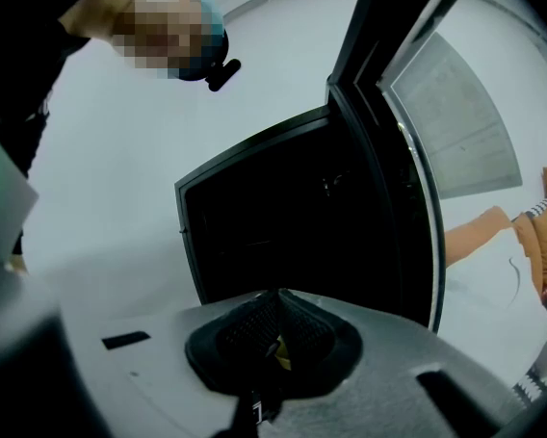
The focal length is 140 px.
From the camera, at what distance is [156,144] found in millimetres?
537

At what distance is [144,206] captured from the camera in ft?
1.568

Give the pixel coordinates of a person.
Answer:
(26, 63)

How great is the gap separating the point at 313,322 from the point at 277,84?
2.348 feet

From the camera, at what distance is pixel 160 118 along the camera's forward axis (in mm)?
550

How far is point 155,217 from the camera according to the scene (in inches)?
20.09

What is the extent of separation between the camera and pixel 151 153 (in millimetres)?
518

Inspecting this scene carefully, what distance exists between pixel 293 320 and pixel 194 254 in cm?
26.4

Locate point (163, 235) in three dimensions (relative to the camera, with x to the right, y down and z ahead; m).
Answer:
(-0.461, 0.068, 0.524)

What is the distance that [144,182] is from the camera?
487mm

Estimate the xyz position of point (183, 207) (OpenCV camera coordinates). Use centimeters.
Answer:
(-19.2, -2.5, 28.2)

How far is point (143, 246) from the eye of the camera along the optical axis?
0.450m

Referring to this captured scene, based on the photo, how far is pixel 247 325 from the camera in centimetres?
7.2
